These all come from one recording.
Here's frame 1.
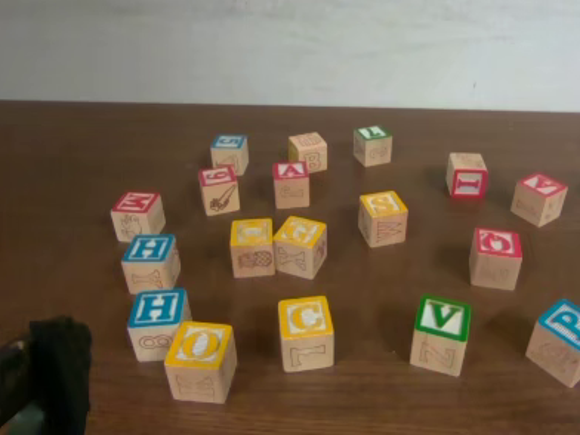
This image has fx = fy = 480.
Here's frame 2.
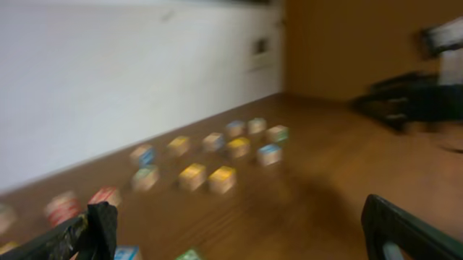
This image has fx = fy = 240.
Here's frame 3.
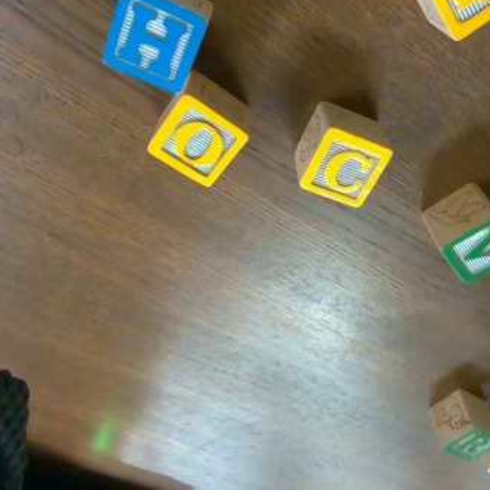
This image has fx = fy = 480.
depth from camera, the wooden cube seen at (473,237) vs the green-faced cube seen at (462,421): closer
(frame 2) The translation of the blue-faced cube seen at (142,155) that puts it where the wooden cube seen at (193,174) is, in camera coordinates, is 136 mm right, 26 mm down and 94 mm back.
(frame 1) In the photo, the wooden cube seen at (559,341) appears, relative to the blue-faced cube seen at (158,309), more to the right.
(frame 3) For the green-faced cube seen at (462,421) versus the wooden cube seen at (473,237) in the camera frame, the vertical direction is down.
